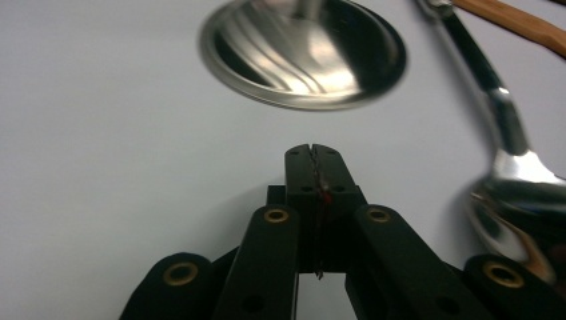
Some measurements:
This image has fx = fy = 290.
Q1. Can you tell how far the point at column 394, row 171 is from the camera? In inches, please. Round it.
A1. 6

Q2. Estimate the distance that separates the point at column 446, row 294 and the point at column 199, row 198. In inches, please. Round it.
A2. 4

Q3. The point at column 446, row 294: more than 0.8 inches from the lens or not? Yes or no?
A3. yes

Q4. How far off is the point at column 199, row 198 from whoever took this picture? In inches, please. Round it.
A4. 5

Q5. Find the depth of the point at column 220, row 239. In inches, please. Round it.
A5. 5

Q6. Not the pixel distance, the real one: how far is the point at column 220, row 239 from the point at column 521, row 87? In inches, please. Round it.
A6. 8

